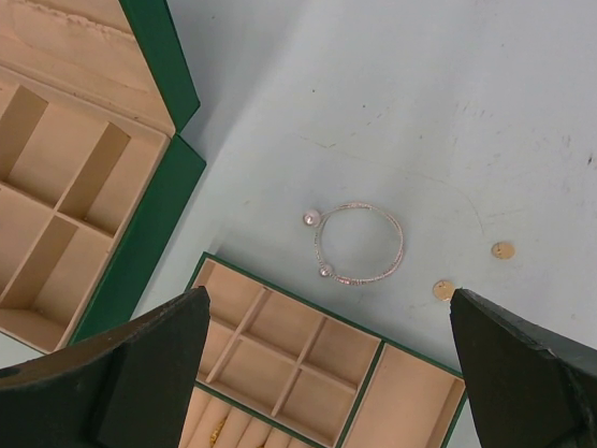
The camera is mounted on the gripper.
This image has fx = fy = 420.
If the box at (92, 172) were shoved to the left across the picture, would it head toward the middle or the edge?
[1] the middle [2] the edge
[2] the edge
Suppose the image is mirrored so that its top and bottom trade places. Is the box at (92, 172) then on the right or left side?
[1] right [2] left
[2] left
